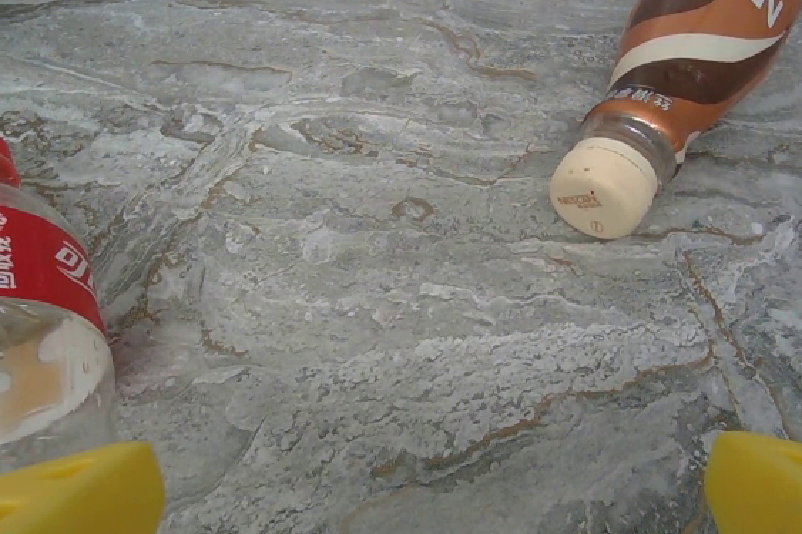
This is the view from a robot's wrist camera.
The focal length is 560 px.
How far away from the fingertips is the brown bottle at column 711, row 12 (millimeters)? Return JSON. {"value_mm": 179}
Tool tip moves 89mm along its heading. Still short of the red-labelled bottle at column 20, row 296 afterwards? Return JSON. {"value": false}
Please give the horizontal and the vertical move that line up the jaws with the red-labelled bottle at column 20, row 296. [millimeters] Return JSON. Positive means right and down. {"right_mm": -92, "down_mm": -11}
